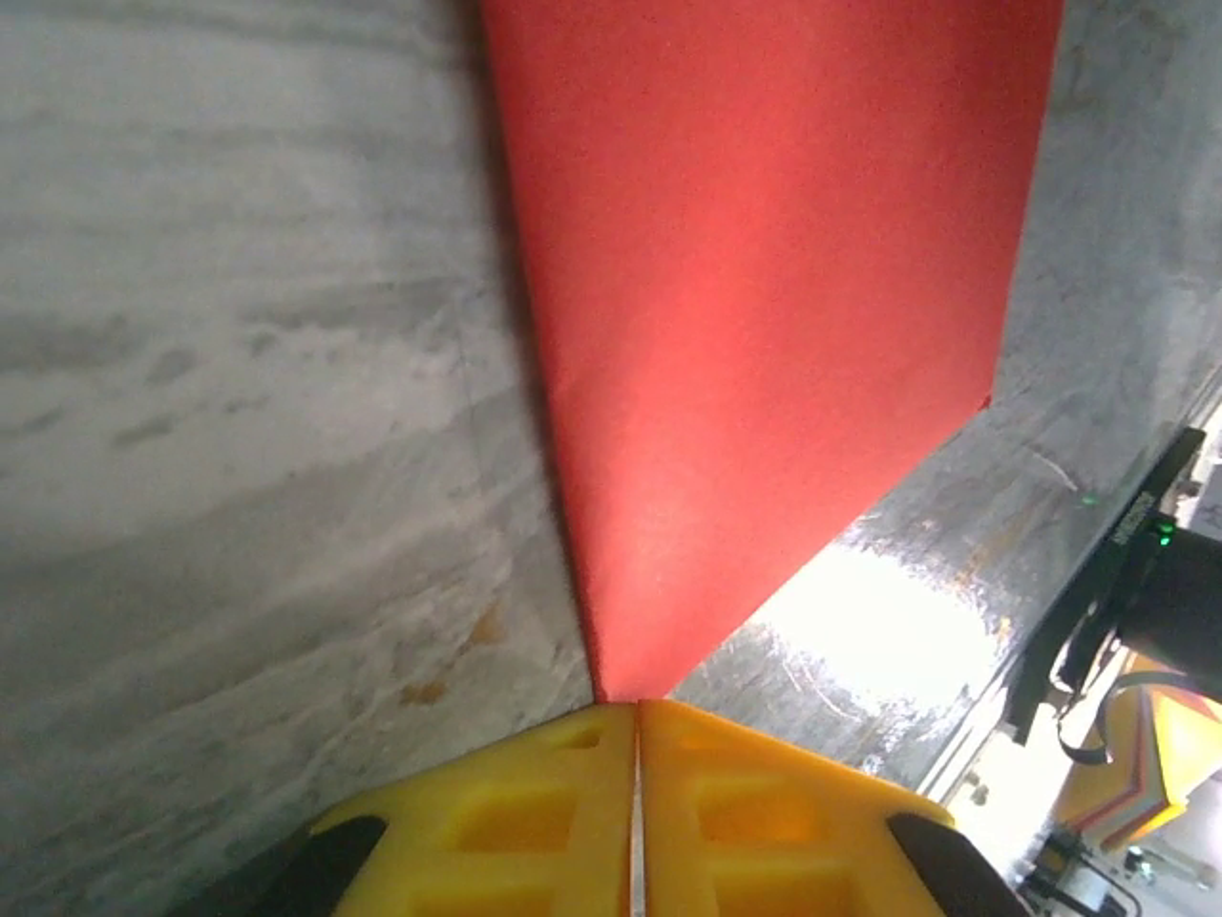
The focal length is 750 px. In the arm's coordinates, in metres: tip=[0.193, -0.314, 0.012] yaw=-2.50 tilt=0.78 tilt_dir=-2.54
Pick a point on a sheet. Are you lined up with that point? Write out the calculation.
Sheet: at (766, 287)
Going straight down, the gripper lands at: (619, 732)
Gap right in the image ≈ 0.023 m
Gap up in the image ≈ 0.052 m
Image right, in the arm's axes = (cos(yaw), sin(yaw)) = (cos(-2.50), sin(-2.50)) = (-0.801, -0.598)
Image up, in the arm's axes = (-sin(yaw), cos(yaw)) = (0.598, -0.801)
Move = gap right × image right + gap up × image up = 0.023 × (-0.801, -0.598) + 0.052 × (0.598, -0.801) = (0.013, -0.055) m
Goal = tip + move = (0.193, -0.314) + (0.013, -0.055) = (0.206, -0.369) m
Distance to move = √(0.013² + (-0.055)²) = 0.057 m
Lined up (within 0.02 m)? 0.057 ≥ 0.02, so no
